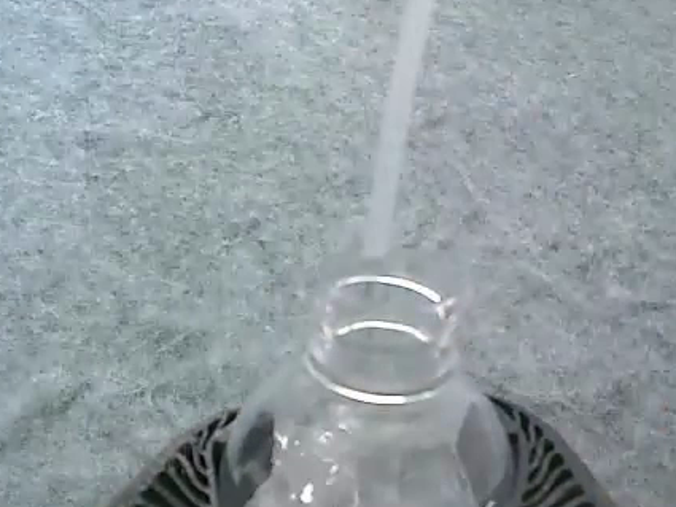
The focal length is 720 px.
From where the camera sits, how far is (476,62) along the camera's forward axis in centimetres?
34.8

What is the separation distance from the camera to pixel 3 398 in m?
0.237

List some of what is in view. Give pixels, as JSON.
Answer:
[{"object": "clear bottle", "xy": [377, 420]}]

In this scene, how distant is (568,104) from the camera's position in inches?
13.23

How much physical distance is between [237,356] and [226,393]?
0.014 metres

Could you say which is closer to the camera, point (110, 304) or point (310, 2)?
point (110, 304)

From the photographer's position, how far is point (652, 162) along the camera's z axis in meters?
0.319

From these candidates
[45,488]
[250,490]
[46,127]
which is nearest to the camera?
[250,490]

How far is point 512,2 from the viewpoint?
378mm

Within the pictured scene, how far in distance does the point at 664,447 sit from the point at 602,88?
7.22 inches

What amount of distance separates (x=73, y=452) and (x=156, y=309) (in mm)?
54

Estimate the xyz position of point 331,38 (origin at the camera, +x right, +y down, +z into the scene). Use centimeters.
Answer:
(-0.3, -10.2, 34.7)

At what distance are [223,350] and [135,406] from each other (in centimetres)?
3.3

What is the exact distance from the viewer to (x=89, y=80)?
12.59 inches

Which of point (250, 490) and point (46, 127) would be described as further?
point (46, 127)

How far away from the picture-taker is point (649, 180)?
31.3 centimetres

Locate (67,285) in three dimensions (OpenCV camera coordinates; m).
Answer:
(-0.094, 0.011, 0.262)

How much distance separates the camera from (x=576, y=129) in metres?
0.327
